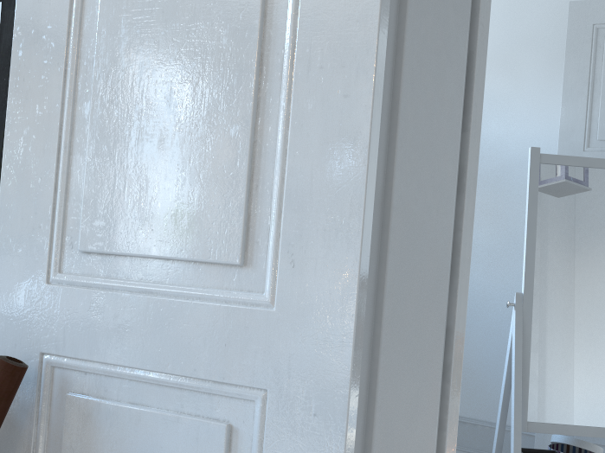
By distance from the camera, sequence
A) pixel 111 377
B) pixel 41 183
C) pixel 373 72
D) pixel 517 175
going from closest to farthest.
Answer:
pixel 373 72
pixel 111 377
pixel 41 183
pixel 517 175

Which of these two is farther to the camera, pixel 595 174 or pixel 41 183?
pixel 595 174

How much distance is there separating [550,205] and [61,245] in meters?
2.32

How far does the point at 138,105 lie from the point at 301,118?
0.93 ft

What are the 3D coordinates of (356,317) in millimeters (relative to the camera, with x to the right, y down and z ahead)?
(71, 121, 1009)

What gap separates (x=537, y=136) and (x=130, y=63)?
3234 millimetres

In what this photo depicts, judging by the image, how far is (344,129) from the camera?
1036 millimetres

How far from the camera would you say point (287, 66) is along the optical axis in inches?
42.6

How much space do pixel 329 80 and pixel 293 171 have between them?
0.13 m

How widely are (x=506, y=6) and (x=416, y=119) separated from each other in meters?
3.40

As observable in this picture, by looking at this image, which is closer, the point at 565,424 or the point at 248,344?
the point at 248,344

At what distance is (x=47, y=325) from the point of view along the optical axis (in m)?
1.24

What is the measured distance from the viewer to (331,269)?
3.37 ft

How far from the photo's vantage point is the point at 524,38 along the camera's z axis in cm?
415

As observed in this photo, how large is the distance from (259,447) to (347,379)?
0.17 m

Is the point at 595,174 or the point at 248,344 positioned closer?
the point at 248,344

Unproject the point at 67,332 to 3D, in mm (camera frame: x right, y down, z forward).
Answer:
(-375, 169, 1222)

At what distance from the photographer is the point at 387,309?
1.08 m

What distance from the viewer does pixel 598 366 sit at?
3006 millimetres

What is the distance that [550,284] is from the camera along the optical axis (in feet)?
10.0

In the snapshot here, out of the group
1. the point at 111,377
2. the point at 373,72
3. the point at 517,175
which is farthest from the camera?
the point at 517,175

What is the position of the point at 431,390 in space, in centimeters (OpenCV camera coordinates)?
(21, 26, 121)

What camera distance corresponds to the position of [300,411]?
1032mm
